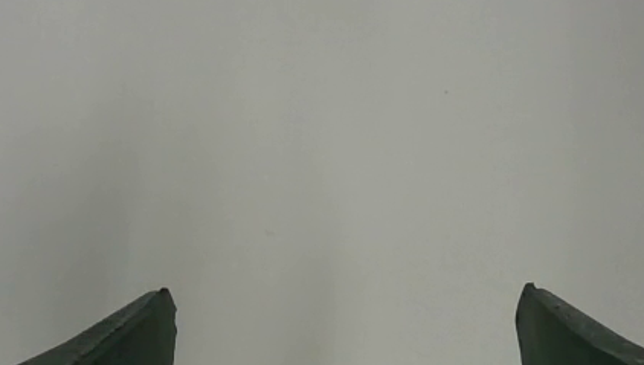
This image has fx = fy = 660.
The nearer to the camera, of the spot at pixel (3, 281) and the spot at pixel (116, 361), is the spot at pixel (116, 361).
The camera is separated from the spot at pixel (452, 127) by thirty-nine centimetres.
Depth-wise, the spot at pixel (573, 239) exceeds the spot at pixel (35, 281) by fifteen centimetres.
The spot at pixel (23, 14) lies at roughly twenty-nine centimetres from the camera.
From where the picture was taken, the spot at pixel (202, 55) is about thirty-two centimetres away.
